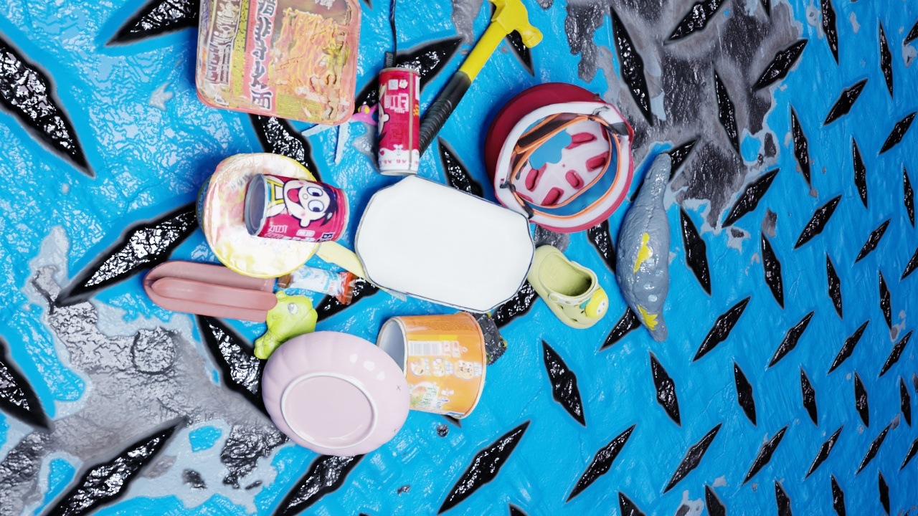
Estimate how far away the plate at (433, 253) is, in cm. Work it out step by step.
Opposite edges: (360, 217), (527, 273)
Physical span: about 24.5 cm
Apparent span = sqrt((527 - 360)^2 + (273 - 217)^2) = 176 px
Focal length: about 660 px
Distance = focal length * physical span / apparent span = 660 * 24.5 / 176 = 91.9 cm
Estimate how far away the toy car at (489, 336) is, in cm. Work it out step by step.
Opposite edges: (476, 313), (492, 364)
Physical span: about 8.3 cm
Apparent span = sqrt((492 - 476)^2 + (364 - 313)^2) = 53 px
Distance = focal length * physical span / apparent span = 660 * 8.3 / 53 = 103.4 cm
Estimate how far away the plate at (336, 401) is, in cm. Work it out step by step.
Opposite edges: (262, 393), (410, 393)
Physical span: about 18.6 cm
Apparent span = 410 - 262 = 148 px
Distance = focal length * physical span / apparent span = 660 * 18.6 / 148 = 82.9 cm
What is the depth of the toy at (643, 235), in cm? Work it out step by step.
Opposite edges: (661, 152), (658, 342)
Physical span: about 33.6 cm
Apparent span = sqrt((661 - 658)^2 + (342 - 152)^2) = 190 px
Distance = focal length * physical span / apparent span = 660 * 33.6 / 190 = 116.7 cm
